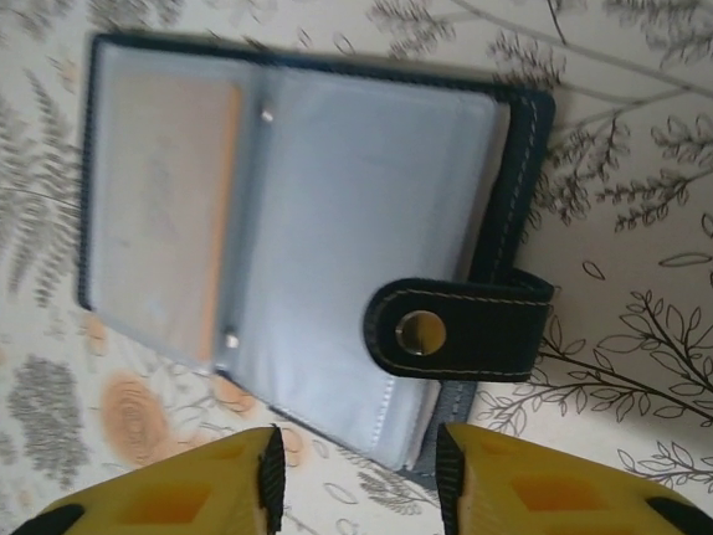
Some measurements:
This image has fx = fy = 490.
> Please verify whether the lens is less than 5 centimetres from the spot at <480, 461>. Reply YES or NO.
NO
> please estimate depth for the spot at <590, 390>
11.5 centimetres
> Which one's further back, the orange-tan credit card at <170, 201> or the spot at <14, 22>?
the spot at <14, 22>
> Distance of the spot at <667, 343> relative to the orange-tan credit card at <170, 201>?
14.2 centimetres
